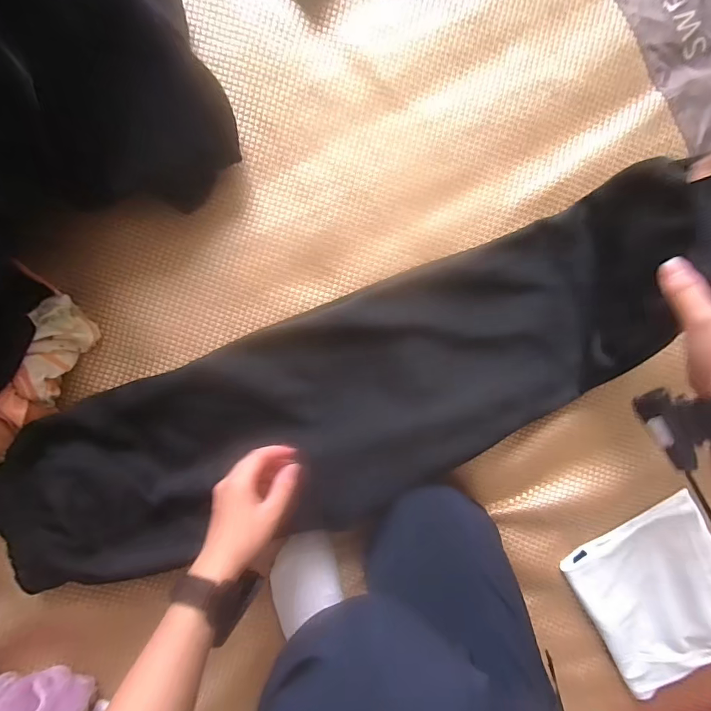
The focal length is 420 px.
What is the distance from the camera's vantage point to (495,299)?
498mm

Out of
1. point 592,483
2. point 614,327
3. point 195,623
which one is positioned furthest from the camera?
point 592,483

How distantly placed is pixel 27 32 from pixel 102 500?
1.372ft

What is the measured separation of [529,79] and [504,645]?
60.6cm

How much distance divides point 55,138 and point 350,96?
0.293 meters

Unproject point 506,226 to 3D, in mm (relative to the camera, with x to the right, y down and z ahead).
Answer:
(180, -149, 493)

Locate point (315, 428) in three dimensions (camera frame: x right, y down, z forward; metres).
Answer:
(-0.044, 0.088, 0.503)

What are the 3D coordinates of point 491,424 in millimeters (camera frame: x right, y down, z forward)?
(170, 87, 507)

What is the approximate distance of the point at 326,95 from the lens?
50.5cm

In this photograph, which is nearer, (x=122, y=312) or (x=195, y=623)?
(x=195, y=623)

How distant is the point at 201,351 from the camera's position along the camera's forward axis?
519 mm

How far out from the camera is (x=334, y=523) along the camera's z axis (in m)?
0.494

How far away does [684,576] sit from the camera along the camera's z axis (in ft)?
1.540

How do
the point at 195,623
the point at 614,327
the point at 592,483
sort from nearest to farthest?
the point at 195,623, the point at 614,327, the point at 592,483

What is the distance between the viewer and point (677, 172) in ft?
1.014

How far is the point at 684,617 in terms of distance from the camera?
0.468 metres

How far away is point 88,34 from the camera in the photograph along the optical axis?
16.23 inches

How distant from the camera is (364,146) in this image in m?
0.506

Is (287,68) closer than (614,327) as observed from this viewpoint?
No

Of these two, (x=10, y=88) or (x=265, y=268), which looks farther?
(x=265, y=268)

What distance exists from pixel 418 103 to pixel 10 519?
0.622m

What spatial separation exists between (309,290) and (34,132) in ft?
0.890

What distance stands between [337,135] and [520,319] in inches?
11.78
